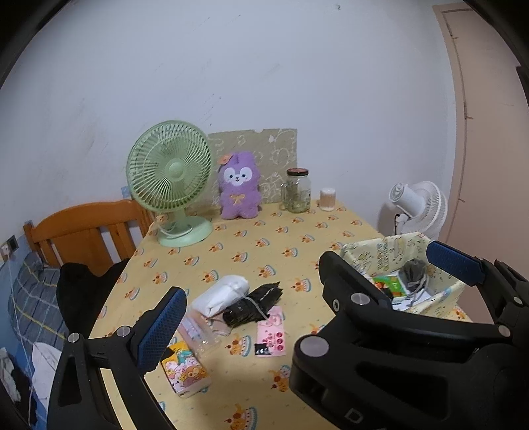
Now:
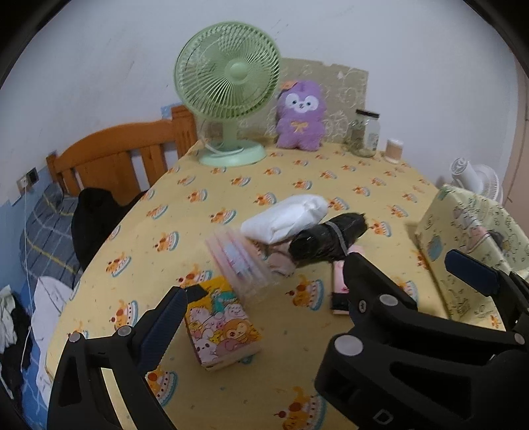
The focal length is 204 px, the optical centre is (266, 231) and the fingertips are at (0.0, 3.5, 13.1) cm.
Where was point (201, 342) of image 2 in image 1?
[174, 380]
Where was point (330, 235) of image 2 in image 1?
[247, 307]
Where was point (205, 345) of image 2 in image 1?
[176, 382]
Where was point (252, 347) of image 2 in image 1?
[204, 381]
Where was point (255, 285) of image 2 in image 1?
[203, 344]
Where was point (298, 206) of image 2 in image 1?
[226, 287]
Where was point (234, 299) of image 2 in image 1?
[190, 354]
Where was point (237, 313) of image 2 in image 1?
[193, 362]
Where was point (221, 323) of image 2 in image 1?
[184, 369]
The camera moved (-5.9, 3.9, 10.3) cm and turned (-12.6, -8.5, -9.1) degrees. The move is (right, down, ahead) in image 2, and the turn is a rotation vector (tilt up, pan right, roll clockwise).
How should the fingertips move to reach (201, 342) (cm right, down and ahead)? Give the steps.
In image 1: (174, 380)
Lens distortion: too large to triangulate
Estimated depth ~ 12.8 cm
Right of the camera ~ -4.7 cm
Down from the camera ~ 8.1 cm
Offset = (right, down, depth) - fingertips = (-4.7, 8.1, 12.8) - (0.0, 3.5, 13.1) = (-4.7, 4.6, -0.3) cm
Is that point where the fingertips would close? no
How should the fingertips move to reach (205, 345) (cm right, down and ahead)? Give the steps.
In image 1: (176, 382)
Lens distortion: too large to triangulate
Estimated depth ~ 12.6 cm
Right of the camera ~ -4.4 cm
Down from the camera ~ 8.2 cm
Offset = (right, down, depth) - fingertips = (-4.4, 8.2, 12.6) - (0.0, 3.5, 13.1) = (-4.4, 4.7, -0.5) cm
Is that point where the fingertips would close? no
